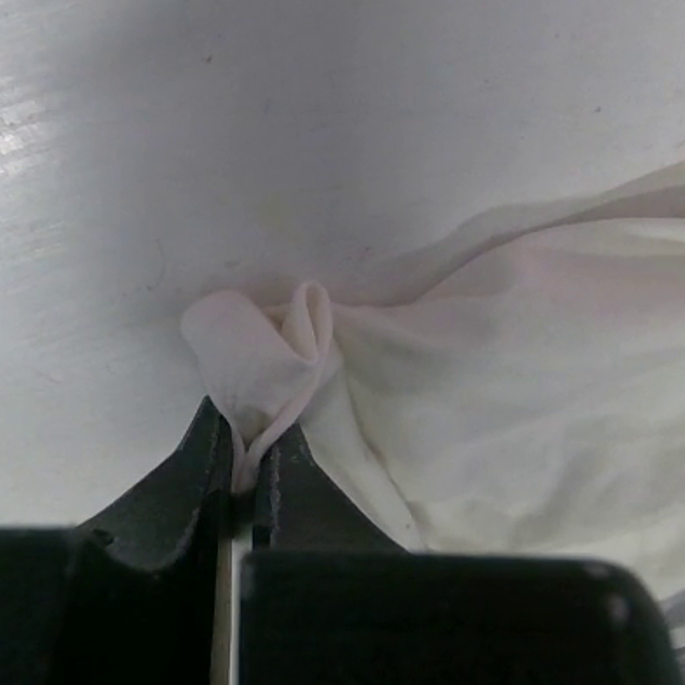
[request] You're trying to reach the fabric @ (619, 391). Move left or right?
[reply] right
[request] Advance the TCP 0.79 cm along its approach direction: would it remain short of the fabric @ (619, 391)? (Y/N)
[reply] Y.
